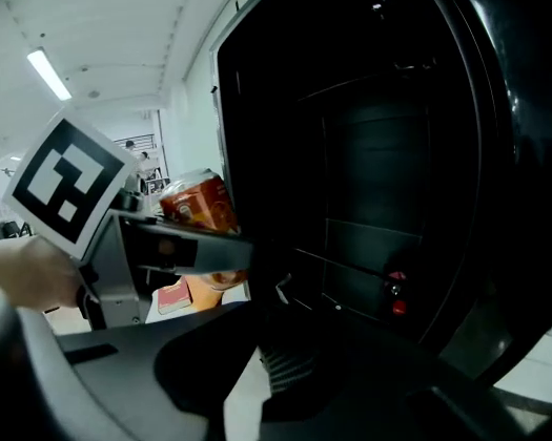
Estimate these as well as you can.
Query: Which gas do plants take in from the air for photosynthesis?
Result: Carbon dioxide
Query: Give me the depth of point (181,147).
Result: 2265 mm
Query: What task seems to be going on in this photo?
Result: Someone seems to be using a gripper to move an orange-red packaged item near a dark, open compartment.
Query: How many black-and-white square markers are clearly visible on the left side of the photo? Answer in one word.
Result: One
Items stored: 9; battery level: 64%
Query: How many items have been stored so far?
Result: 9 items
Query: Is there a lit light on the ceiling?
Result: Yes, there is.
